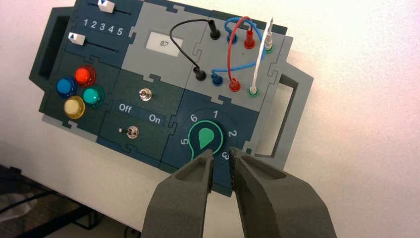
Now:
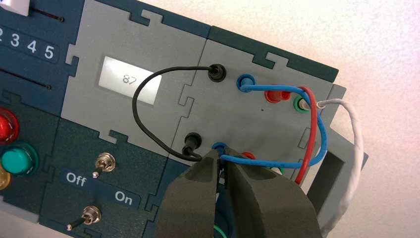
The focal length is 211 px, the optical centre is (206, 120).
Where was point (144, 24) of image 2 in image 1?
[174, 12]
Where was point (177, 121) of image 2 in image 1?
[191, 65]
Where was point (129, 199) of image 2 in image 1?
[158, 119]
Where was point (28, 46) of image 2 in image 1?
[109, 29]
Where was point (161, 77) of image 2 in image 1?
[182, 40]
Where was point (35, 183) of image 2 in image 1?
[99, 113]
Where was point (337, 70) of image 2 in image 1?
[286, 28]
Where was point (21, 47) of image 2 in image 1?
[104, 30]
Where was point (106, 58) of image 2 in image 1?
[152, 32]
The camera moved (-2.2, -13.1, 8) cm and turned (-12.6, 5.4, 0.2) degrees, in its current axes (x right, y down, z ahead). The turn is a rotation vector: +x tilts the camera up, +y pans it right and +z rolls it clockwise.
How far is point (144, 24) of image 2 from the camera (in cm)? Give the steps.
Match in image 1: (174, 12)
Lens distortion: small
Corrected for the turn = (174, 12) rotated by (12.6, -5.4, -0.2) degrees = (146, -58)
Shift in y = -58 - 24 = -82 px
Pixels from centre = -58 - 120 = -178 px
Depth = (focal length · move down - pixels from centre · move ahead) / shift = (211 · (-13.1) - (-178) · 8) / (-82) = (-2764.1 - (-1424)) / (-82) = -1340.1 / (-82) = 16.3 cm
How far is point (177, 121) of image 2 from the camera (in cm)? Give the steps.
Match in image 1: (191, 65)
Lens distortion: small
Corrected for the turn = (191, 65) rotated by (12.6, -5.4, -0.2) degrees = (168, 11)
Shift in y = 11 - 121 = -110 px
Pixels from centre = 11 - 120 = -109 px
Depth = (focal length · move down - pixels from centre · move ahead) / shift = (211 · (-13.1) - (-109) · 8) / (-110) = (-2764.1 - (-872)) / (-110) = -1892.1 / (-110) = 17.2 cm
